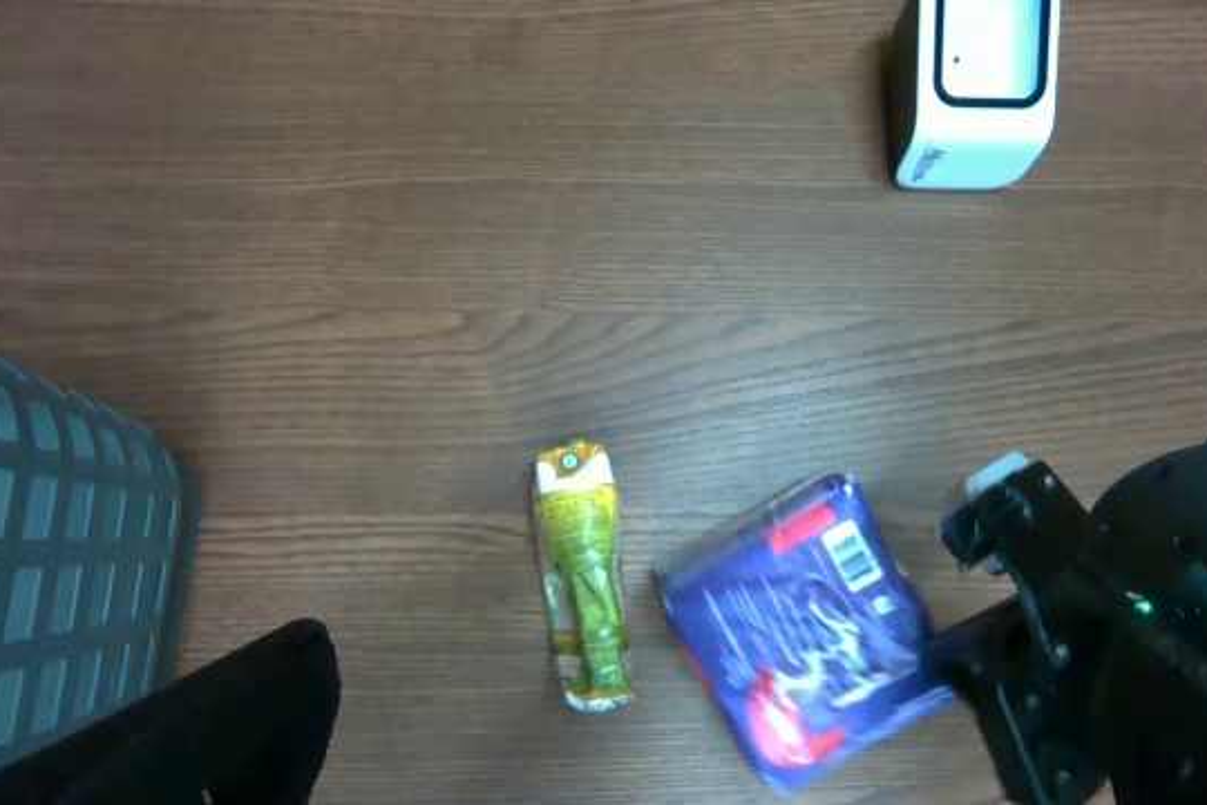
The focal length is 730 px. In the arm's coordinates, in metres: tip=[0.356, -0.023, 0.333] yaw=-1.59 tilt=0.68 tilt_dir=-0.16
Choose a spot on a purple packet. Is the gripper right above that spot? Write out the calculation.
Purple packet: at (799, 618)
Going straight down, the gripper lands at: (634, 584)
Error right in the picture ≈ 0.083 m
Error up in the picture ≈ -0.014 m
Picture right, in the arm's axes = (cos(yaw), sin(yaw)) = (cos(-1.59), sin(-1.59)) = (-0.019, -1.000)
Picture up, in the arm's axes = (-sin(yaw), cos(yaw)) = (1.000, -0.019)
Move = error right · picture right + error up · picture up = 0.083 · (-0.019, -1.000) + (-0.014) · (1.000, -0.019) = (-0.016, -0.083) m
Goal = tip + move = (0.356, -0.023) + (-0.016, -0.083) = (0.340, -0.106) m
Distance to move = √((-0.016)² + (-0.083)²) = 0.085 m
Lined up (within 0.02 m)? 0.085 ≥ 0.02, so no
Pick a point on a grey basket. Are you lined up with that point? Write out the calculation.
Grey basket: at (92, 502)
Going straight down, the gripper lands at: (634, 584)
Error right in the picture ≈ -0.240 m
Error up in the picture ≈ 0.034 m
Picture right, in the arm's axes = (cos(yaw), sin(yaw)) = (cos(-1.59), sin(-1.59)) = (-0.019, -1.000)
Picture up, in the arm's axes = (-sin(yaw), cos(yaw)) = (1.000, -0.019)
Move = error right · picture right + error up · picture up = -0.240 · (-0.019, -1.000) + 0.034 · (1.000, -0.019) = (0.039, 0.239) m
Goal = tip + move = (0.356, -0.023) + (0.039, 0.239) = (0.395, 0.216) m
Distance to move = √(0.039² + 0.239²) = 0.242 m
Lined up (within 0.02 m)? 0.242 ≥ 0.02, so no
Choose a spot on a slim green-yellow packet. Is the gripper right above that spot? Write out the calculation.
Slim green-yellow packet: at (575, 490)
Going straight down, the gripper lands at: (634, 584)
Error right in the picture ≈ -0.034 m
Error up in the picture ≈ 0.048 m
Picture right, in the arm's axes = (cos(yaw), sin(yaw)) = (cos(-1.59), sin(-1.59)) = (-0.019, -1.000)
Picture up, in the arm's axes = (-sin(yaw), cos(yaw)) = (1.000, -0.019)
Move = error right · picture right + error up · picture up = -0.034 · (-0.019, -1.000) + 0.048 · (1.000, -0.019) = (0.049, 0.033) m
Goal = tip + move = (0.356, -0.023) + (0.049, 0.033) = (0.405, 0.010) m
Distance to move = √(0.049² + 0.033²) = 0.059 m
Lined up (within 0.02 m)? 0.059 ≥ 0.02, so no
